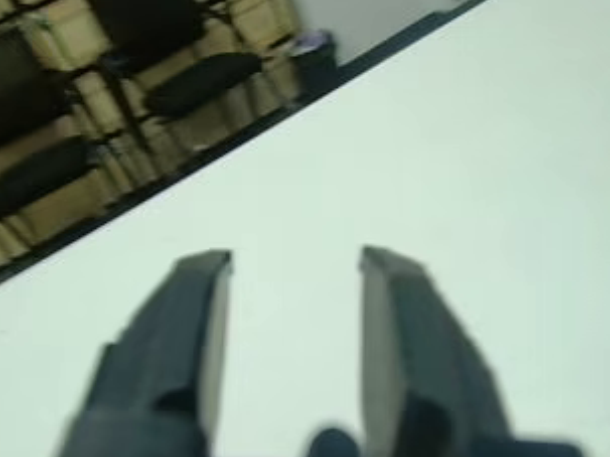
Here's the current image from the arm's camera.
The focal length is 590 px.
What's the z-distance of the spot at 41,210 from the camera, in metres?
2.82 meters
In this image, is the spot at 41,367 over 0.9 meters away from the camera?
no
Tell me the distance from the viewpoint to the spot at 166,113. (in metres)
2.55 meters
